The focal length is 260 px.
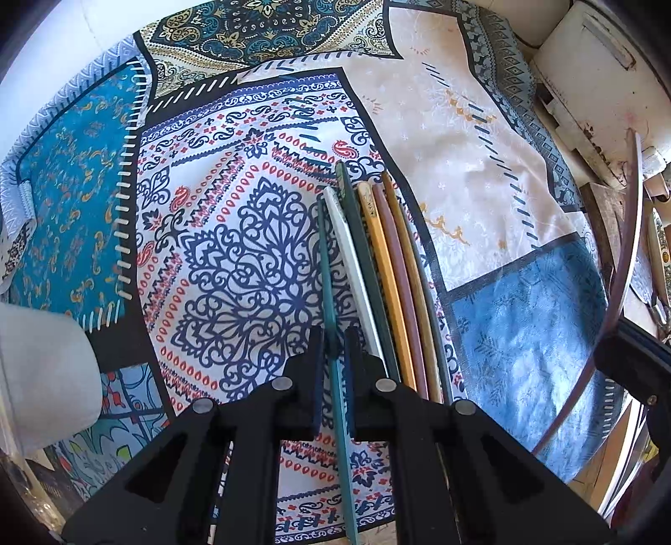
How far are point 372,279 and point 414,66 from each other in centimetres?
21.7

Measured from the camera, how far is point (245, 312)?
125 millimetres

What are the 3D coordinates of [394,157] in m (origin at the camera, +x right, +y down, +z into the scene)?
(0.038, -0.073, 0.152)

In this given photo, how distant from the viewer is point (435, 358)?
0.126 meters

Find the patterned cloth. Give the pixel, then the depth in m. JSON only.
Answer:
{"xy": [235, 268], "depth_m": 0.129}

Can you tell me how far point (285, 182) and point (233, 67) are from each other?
140 mm

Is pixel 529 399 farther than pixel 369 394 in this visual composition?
Yes

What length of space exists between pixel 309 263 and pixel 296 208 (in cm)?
3.2

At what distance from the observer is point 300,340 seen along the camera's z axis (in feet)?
0.413

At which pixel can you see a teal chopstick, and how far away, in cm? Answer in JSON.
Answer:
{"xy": [328, 302], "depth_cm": 12.6}

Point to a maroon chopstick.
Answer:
(629, 252)

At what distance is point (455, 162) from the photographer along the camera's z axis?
0.519 ft

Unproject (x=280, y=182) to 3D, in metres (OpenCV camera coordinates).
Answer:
(-0.032, -0.051, 0.142)

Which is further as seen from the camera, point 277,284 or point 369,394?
point 277,284

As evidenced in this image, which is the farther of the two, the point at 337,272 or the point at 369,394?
the point at 337,272

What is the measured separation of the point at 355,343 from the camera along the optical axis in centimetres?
10.5

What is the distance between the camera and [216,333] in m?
0.121

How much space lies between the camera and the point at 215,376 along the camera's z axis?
116mm

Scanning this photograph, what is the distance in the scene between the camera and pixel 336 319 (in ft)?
0.425

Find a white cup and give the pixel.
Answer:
[46, 369]

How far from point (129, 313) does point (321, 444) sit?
0.132 meters
